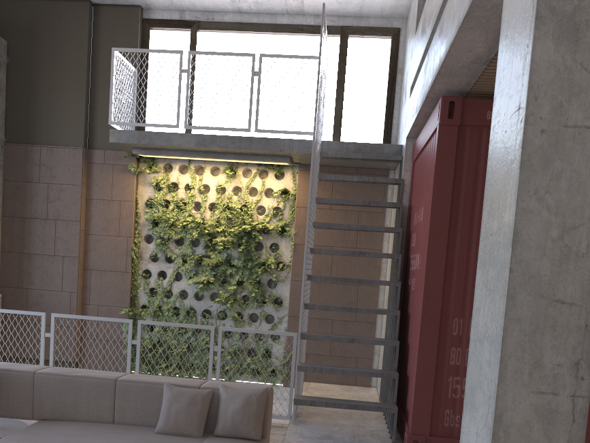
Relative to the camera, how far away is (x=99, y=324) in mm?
8463

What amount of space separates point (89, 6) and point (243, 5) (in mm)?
2124

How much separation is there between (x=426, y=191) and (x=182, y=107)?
14.3 ft

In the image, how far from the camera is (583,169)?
2.19 m

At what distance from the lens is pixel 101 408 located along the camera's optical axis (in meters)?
4.17

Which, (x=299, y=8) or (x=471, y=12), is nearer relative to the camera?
(x=471, y=12)

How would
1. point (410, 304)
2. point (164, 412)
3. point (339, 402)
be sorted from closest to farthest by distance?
1. point (164, 412)
2. point (339, 402)
3. point (410, 304)

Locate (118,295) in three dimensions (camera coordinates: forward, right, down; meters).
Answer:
(8.47, -2.54, 1.06)

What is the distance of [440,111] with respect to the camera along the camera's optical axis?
5192mm

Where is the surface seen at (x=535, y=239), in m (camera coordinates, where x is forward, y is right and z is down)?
(2.19, 0.87, 0.07)

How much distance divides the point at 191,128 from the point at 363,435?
4.30 m

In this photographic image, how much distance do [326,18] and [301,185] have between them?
230cm

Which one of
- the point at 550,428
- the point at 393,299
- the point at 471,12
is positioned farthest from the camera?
the point at 393,299

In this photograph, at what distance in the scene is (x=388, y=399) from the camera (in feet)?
20.1

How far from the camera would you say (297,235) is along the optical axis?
8295mm

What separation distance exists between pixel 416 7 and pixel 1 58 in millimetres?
5573

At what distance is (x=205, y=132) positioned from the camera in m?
8.72

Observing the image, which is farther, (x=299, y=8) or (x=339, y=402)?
(x=299, y=8)

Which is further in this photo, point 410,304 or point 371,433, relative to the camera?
point 410,304

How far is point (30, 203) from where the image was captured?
8547 millimetres

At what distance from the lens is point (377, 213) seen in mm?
8229

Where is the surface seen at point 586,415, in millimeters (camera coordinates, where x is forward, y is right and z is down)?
(2119, 1072, 705)

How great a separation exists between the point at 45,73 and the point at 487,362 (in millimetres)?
8067
